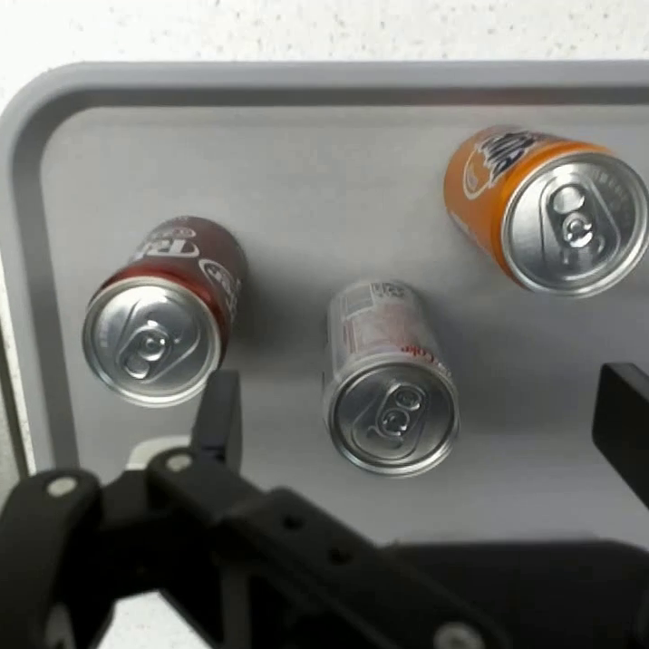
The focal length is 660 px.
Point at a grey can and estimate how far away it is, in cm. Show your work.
Location: (391, 392)
Endpoints: (328, 378), (451, 378)
Size in the image = 451 - 328 = 123 px
Actual size ≈ 5.0 cm
Distance = focal length · actual size / size in the image = 660 · 5.0 / 123 = 26.8 cm
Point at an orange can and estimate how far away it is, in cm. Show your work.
Location: (547, 200)
Endpoints: (529, 288), (563, 138)
Size in the image = √((563 - 529)² + (288 - 138)²) = 154 px
Actual size ≈ 5.5 cm
Distance = focal length · actual size / size in the image = 660 · 5.5 / 154 = 23.6 cm
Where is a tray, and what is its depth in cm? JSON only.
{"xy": [294, 150], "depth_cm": 33.1}
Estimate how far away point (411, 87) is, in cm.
31.1
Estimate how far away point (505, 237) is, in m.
0.241
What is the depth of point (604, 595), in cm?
8.7
